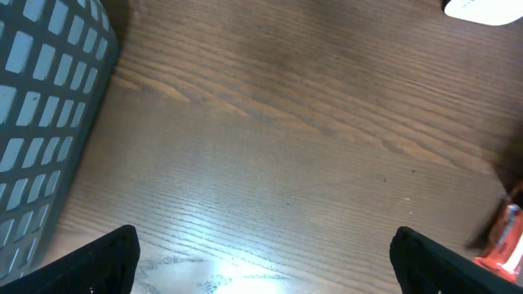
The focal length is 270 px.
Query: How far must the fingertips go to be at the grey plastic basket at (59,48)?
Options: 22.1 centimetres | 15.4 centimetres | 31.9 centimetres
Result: 22.1 centimetres
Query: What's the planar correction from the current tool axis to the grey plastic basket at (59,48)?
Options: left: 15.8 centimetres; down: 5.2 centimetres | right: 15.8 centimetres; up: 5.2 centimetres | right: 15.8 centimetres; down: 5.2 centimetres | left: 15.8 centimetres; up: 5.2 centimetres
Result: left: 15.8 centimetres; up: 5.2 centimetres
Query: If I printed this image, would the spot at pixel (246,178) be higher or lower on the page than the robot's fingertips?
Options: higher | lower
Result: higher
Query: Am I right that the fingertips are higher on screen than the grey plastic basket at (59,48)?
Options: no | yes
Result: no
